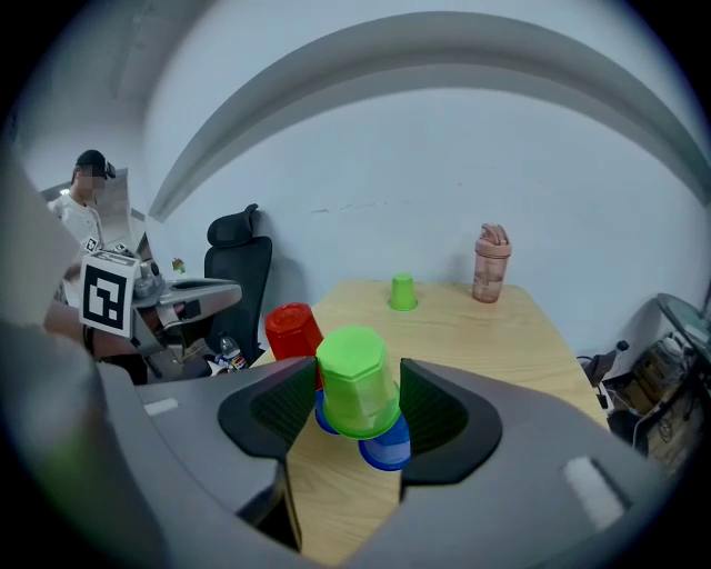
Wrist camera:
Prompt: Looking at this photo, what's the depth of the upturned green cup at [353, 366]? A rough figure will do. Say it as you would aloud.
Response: eight centimetres

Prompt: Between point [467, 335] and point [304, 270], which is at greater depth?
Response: point [304, 270]

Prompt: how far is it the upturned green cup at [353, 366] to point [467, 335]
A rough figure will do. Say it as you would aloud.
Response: thirty centimetres

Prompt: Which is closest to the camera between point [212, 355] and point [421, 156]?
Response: point [421, 156]

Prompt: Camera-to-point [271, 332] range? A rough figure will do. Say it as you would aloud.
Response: fourteen centimetres

